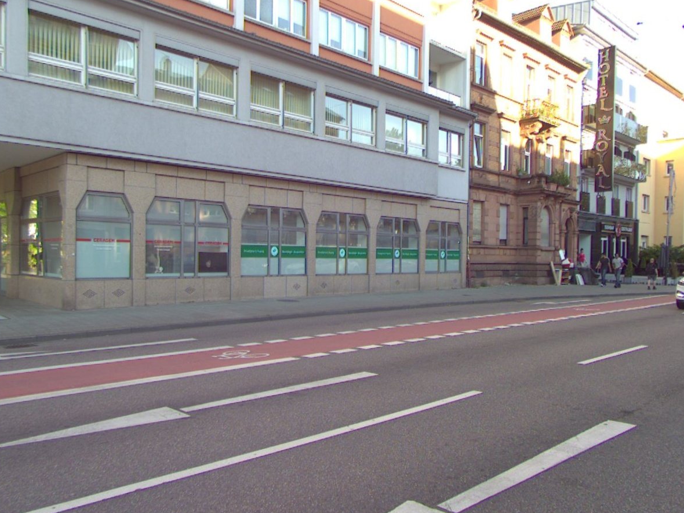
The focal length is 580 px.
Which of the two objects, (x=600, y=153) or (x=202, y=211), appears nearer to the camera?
(x=202, y=211)

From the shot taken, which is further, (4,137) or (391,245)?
(391,245)

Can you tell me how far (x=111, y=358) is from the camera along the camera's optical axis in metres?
8.59

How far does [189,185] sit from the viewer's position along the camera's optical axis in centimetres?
1689

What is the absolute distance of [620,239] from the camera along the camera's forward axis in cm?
4334

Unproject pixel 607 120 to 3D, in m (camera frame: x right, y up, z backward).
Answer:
(16.03, 8.01, -37.08)

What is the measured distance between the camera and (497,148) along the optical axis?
30.4 metres

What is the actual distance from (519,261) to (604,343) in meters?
21.4

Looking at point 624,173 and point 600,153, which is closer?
point 600,153

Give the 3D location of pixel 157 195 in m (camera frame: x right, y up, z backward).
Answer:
(-5.34, 1.71, -16.18)

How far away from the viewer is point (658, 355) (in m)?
9.85

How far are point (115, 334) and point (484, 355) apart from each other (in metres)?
7.28

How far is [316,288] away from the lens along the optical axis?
2091 centimetres

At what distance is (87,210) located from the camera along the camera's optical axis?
14674 mm

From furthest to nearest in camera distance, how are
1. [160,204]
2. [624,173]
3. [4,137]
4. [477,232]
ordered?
[624,173] → [477,232] → [160,204] → [4,137]

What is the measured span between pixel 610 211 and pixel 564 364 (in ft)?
118

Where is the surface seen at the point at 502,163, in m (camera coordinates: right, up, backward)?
(8.17, 4.61, -30.70)

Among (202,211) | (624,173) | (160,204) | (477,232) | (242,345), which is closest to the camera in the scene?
(242,345)

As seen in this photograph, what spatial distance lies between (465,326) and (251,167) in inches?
336

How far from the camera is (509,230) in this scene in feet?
104

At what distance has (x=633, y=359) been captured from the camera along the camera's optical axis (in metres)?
9.33

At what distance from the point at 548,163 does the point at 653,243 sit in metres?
17.7

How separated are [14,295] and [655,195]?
4710 cm
